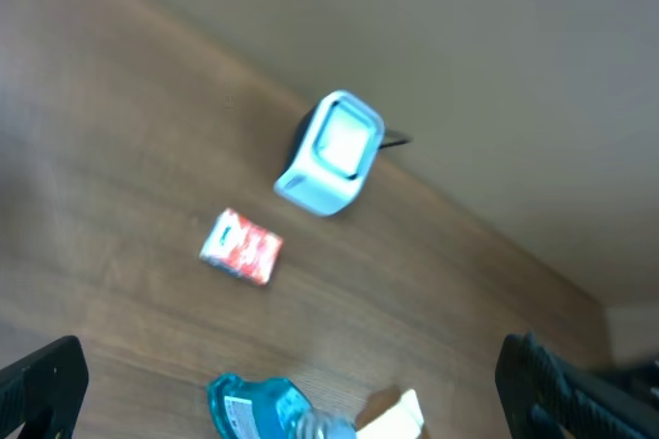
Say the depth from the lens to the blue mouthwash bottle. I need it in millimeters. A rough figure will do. 296 millimeters.
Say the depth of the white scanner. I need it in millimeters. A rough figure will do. 485 millimeters.
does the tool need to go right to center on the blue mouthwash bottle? No.
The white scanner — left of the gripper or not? No.
